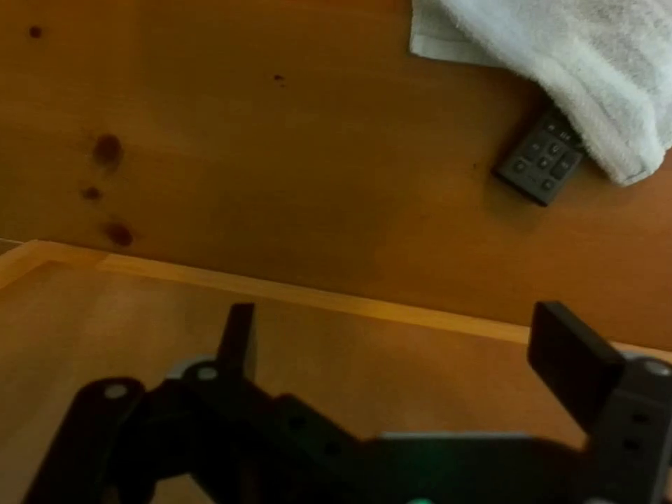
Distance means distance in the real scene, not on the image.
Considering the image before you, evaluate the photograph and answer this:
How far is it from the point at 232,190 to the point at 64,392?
0.23 meters

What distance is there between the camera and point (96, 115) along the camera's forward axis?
16.63 inches

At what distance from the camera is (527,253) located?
0.45 meters

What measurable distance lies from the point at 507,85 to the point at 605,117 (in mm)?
75

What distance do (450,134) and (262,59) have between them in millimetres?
164

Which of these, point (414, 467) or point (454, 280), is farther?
point (454, 280)

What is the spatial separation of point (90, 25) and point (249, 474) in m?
0.42

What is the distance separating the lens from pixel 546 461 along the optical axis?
93mm

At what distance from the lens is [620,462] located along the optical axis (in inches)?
3.27

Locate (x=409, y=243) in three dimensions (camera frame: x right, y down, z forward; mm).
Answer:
(62, -8, 448)

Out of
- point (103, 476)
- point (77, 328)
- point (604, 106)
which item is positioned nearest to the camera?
point (103, 476)

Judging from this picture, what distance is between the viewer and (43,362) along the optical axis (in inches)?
10.77

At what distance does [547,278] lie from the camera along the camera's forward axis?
1.491 feet

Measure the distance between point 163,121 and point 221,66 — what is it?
0.220 ft

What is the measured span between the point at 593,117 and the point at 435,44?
0.13 metres

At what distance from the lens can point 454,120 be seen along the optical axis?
42.2cm

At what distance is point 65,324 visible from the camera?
316mm

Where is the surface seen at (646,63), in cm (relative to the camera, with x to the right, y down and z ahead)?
(21.6, -13.2, 37.7)

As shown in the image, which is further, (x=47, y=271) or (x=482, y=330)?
(x=482, y=330)

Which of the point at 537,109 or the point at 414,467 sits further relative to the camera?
the point at 537,109

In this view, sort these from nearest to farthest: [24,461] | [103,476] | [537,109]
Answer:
[103,476]
[24,461]
[537,109]

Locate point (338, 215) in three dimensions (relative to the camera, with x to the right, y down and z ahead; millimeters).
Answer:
(2, -31, 443)

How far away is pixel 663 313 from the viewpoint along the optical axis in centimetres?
46.1
